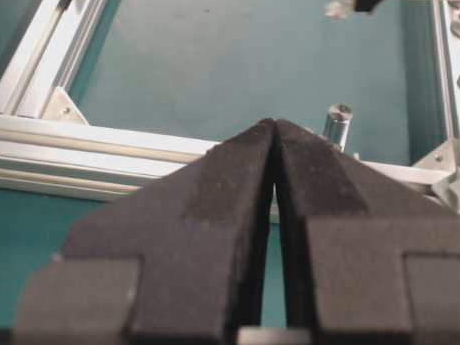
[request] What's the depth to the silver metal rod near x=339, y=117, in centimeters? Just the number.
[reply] 30.3
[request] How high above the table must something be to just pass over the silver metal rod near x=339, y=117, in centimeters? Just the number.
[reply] 8.2
